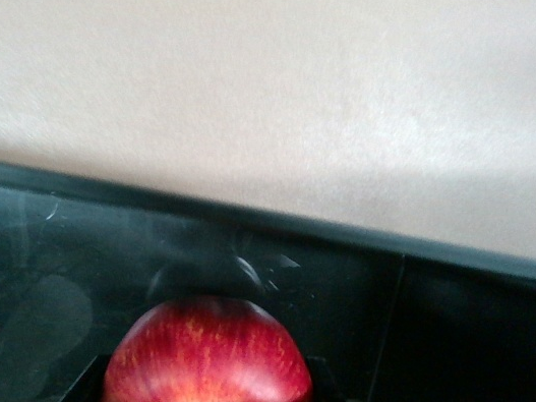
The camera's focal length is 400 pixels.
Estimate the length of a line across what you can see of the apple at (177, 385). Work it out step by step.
Actual size ≈ 6.7 cm
Edges: (103, 385), (312, 385)
Apparent size = 312 − 103 = 209 px
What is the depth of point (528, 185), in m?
0.188
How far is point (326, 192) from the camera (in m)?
0.182
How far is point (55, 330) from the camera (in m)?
0.182
